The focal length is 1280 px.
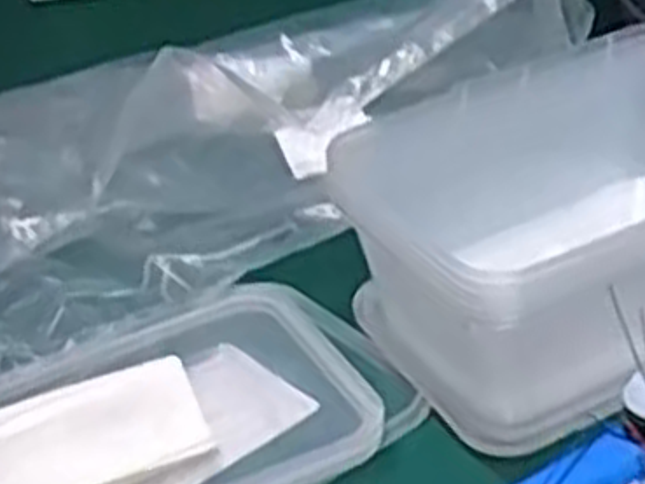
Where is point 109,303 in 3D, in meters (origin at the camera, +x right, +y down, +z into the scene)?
(-0.089, 0.026, 0.536)

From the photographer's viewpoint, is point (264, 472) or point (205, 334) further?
point (205, 334)

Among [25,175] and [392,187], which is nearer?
[392,187]

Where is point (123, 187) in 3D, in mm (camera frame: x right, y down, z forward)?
(-90, -24, 583)

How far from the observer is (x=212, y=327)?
0.518 meters

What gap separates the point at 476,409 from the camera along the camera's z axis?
0.473 m

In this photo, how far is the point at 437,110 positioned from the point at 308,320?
0.098m

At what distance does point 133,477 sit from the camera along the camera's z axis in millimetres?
451

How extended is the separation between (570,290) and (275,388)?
127 millimetres

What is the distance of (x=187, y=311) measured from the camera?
1.734ft

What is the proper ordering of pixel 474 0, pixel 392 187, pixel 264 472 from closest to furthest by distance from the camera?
pixel 264 472 < pixel 392 187 < pixel 474 0

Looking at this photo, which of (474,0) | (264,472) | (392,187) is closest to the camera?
(264,472)

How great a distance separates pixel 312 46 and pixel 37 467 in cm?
33.5

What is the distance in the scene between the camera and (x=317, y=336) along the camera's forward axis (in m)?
0.511

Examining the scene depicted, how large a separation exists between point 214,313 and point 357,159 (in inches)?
3.46

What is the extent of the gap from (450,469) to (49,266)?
19.5 centimetres

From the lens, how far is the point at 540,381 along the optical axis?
45.8 centimetres

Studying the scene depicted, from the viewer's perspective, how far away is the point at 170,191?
2.004 feet

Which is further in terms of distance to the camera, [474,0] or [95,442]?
[474,0]

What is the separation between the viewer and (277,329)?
514 mm

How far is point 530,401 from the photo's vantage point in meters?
0.465

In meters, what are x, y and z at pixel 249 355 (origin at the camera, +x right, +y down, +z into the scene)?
(-0.029, 0.045, 0.507)

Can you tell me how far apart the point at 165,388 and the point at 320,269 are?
0.310 ft
